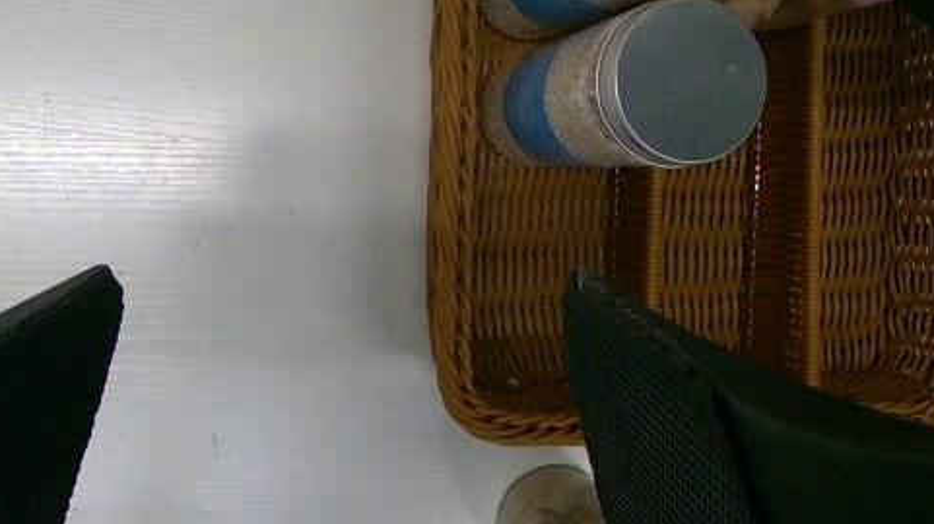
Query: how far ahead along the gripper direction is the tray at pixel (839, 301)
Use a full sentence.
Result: Ignoring sideways offset, the tray at pixel (839, 301) is ahead of the fingertips along the tool axis by 14.7 centimetres.
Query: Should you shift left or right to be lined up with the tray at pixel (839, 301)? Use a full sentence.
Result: From the hand's current position, the tray at pixel (839, 301) is to the right.
